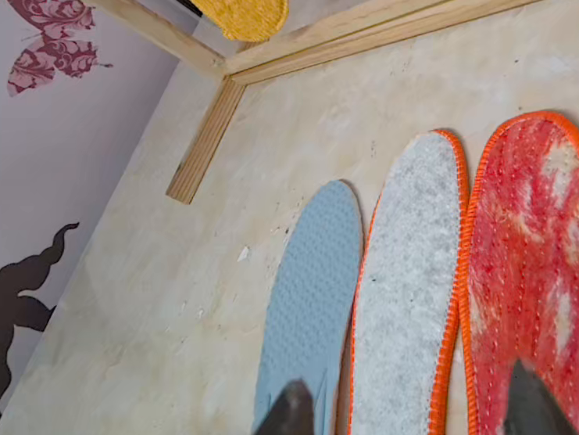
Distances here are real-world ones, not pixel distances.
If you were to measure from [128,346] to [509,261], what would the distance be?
40.4cm

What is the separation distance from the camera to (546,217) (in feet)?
0.70

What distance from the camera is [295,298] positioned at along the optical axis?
353 mm

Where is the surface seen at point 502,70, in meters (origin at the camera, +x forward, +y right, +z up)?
(0.277, 0.122, 0.077)

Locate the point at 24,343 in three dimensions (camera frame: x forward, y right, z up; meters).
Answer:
(0.847, -0.338, -0.145)

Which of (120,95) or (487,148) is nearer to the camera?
(487,148)

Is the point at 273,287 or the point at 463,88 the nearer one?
the point at 463,88

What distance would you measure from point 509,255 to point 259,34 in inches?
11.75

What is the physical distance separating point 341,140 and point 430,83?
85 millimetres

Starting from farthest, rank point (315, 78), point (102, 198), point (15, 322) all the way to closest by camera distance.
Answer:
point (102, 198) > point (15, 322) > point (315, 78)

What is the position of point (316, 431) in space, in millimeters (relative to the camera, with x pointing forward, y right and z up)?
(291, 17, -97)

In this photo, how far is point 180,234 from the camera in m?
0.56

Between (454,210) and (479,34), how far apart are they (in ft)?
0.39

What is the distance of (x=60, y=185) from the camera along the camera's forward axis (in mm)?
869

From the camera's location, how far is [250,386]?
14.40 inches

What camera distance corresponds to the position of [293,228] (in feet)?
1.31

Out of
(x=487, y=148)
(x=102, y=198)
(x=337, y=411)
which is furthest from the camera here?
(x=102, y=198)

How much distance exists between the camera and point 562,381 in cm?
18.9

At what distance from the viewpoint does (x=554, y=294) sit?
20.2cm

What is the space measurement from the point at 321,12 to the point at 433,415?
39.4 centimetres

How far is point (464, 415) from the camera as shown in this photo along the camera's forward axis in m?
0.23

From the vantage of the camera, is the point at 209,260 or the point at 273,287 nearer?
the point at 273,287

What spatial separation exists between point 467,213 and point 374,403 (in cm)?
9.3
